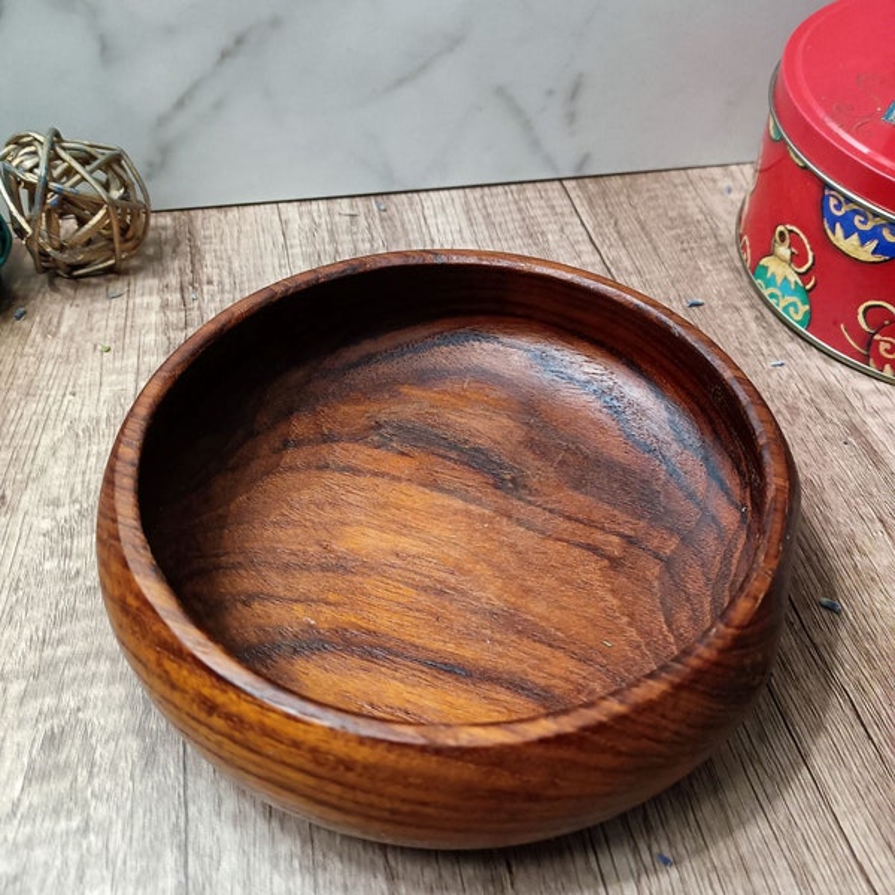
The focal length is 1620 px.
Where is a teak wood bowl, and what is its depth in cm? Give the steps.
Location: (449, 543)
Opposite edges: (97, 537), (789, 561)
Apparent span = sqrt((789 - 97)^2 + (561 - 537)^2) = 692 px
Actual span ≈ 21.1 cm
Depth = focal length * actual span / apparent span = 1620 * 21.1 / 692 = 49.4 cm
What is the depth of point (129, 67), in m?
0.644
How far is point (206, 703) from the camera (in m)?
0.406
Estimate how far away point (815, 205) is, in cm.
59.7
